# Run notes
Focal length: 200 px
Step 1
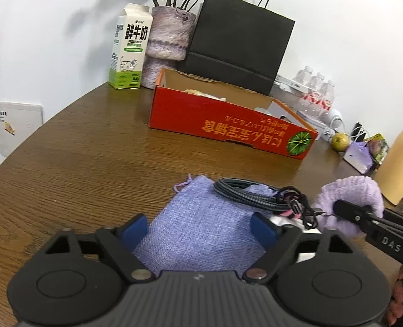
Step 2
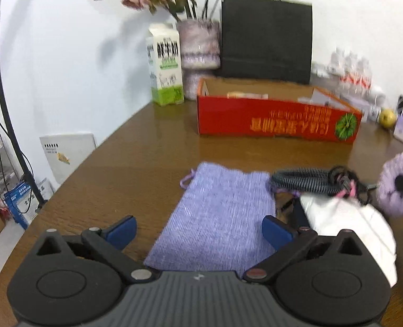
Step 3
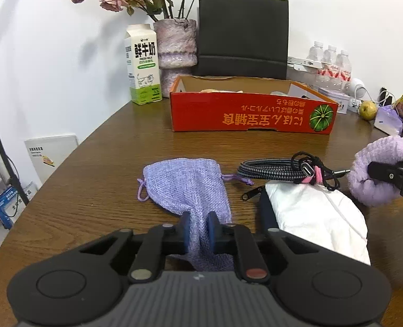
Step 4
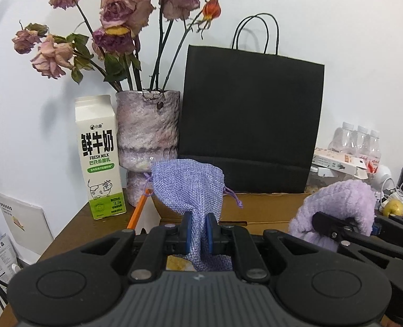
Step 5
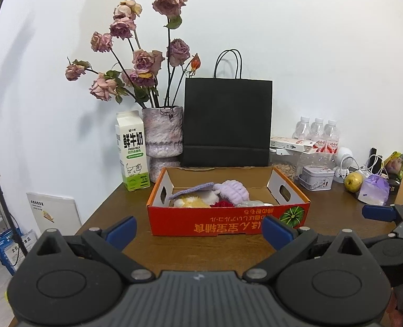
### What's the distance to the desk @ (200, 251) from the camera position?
33 cm

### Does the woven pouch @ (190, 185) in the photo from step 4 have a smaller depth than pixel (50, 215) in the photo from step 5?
yes

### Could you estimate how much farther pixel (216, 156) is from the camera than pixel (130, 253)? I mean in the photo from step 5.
26 cm

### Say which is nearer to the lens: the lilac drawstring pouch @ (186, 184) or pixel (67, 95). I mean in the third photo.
the lilac drawstring pouch @ (186, 184)

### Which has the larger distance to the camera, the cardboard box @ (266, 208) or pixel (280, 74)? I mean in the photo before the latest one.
the cardboard box @ (266, 208)

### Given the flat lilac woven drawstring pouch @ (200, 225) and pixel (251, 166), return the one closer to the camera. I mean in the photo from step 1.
the flat lilac woven drawstring pouch @ (200, 225)

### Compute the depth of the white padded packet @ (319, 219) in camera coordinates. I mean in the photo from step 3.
12 cm

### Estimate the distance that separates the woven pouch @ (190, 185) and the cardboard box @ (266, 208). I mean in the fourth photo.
24 cm

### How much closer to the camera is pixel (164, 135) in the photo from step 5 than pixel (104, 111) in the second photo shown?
17 cm

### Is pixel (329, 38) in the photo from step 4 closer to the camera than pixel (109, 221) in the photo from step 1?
no

